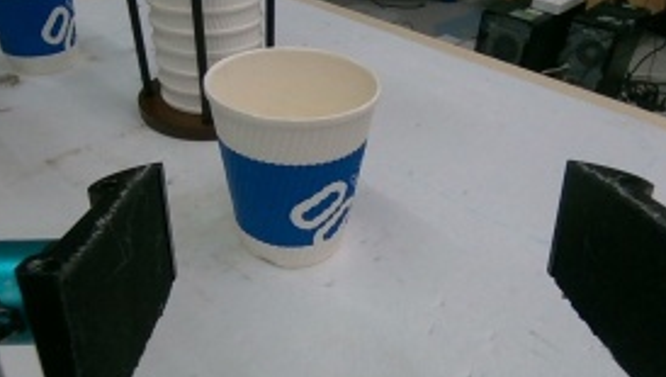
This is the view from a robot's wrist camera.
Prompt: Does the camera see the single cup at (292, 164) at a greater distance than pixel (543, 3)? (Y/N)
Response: N

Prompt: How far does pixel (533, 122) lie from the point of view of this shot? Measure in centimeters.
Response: Maybe 41.9 cm.

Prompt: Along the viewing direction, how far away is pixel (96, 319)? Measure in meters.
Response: Pixel (96, 319) sits about 0.076 m away.

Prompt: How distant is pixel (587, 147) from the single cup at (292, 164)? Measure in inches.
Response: Around 10.3 in.

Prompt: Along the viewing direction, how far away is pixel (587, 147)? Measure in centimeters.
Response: The camera is 39.2 cm from pixel (587, 147).

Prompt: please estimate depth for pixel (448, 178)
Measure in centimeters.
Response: 34.8 cm from the camera.

